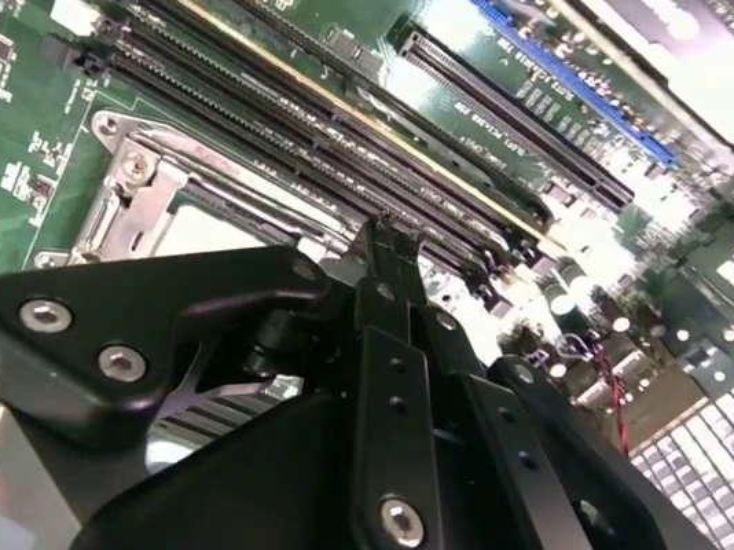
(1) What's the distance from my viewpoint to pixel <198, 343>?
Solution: 0.10 m.
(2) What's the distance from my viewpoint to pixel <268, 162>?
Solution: 0.16 m.
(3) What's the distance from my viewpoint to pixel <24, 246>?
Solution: 0.18 m.
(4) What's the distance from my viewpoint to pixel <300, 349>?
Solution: 0.11 m.
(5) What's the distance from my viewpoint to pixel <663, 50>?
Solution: 0.09 m.
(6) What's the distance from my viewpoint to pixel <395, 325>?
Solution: 0.11 m.
